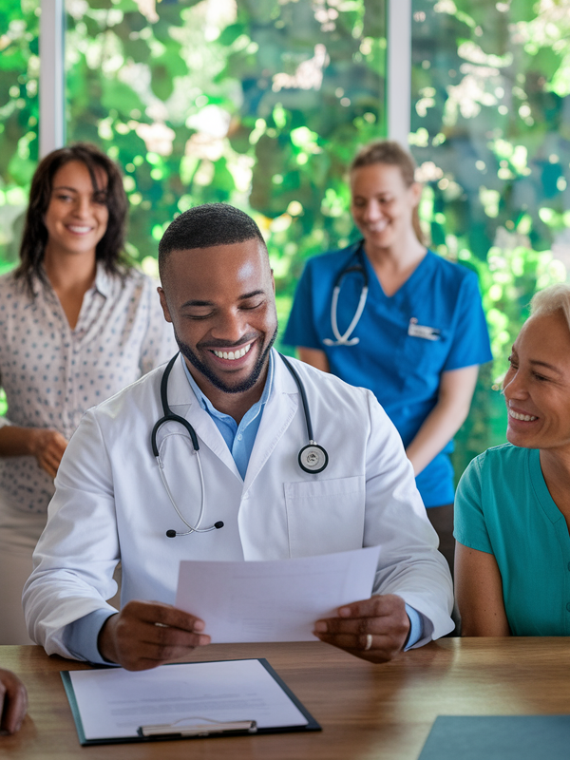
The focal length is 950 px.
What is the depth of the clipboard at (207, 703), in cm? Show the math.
Edge pixels: (71, 711), (295, 696)
Real size ≈ 30.4 cm
Apparent size = √((295 − 71)² + (711 − 696)²) = 225 px
Distance = focal length × real size / apparent size = 950 × 30.4 / 225 = 128.4 cm
